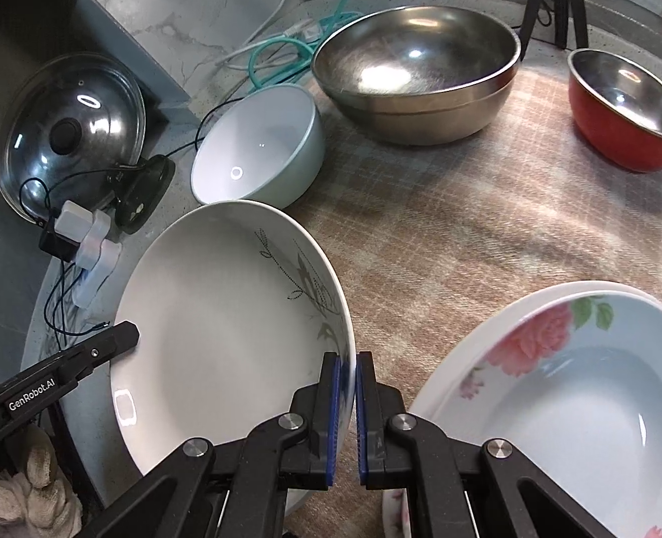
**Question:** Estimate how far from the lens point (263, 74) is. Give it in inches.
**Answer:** ~16.2in

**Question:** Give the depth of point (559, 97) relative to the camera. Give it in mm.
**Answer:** ~183mm

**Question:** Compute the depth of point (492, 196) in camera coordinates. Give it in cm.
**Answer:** ~17.5cm

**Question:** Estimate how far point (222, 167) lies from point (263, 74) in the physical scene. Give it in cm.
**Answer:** ~29.6cm

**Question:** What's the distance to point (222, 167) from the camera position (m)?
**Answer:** ~0.227m

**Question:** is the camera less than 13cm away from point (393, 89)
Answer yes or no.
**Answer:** no

